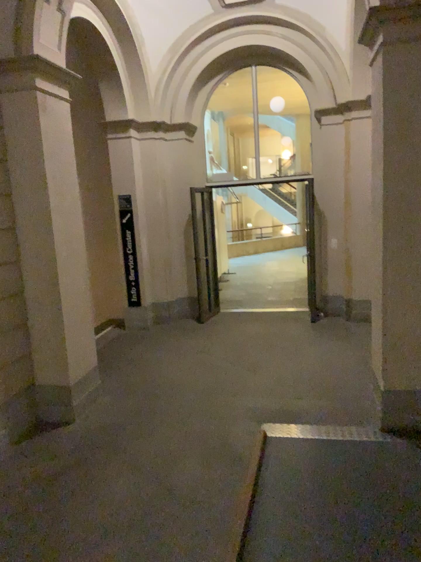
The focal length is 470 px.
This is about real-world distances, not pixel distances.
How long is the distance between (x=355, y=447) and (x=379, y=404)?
55 centimetres

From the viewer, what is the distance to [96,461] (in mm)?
3529

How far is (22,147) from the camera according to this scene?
3.98m

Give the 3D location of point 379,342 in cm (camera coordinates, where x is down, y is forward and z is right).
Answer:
(50, 368, 132)

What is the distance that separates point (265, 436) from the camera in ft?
11.0

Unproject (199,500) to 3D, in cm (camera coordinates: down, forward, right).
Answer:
(142, 300, -8)

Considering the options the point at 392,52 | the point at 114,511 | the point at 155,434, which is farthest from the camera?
the point at 155,434

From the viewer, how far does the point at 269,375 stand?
16.4 feet

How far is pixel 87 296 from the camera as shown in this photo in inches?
184

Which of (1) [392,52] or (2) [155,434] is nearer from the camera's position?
(1) [392,52]

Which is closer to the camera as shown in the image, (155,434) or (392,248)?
(392,248)

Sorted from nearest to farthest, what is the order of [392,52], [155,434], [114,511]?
[114,511] < [392,52] < [155,434]

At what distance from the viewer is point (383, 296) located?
3.59 metres

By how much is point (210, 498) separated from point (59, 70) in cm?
359

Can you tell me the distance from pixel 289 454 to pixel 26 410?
2249 mm

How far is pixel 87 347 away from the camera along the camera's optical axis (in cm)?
464

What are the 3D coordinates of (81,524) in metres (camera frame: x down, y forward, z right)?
(1.49, 2.84, -0.79)

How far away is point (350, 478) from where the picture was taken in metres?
2.99

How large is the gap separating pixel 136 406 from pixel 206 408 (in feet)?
2.24

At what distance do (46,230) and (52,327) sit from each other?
2.80 feet

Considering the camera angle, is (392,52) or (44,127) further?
(44,127)

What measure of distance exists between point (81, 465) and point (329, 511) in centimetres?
184

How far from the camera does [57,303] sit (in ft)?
13.5
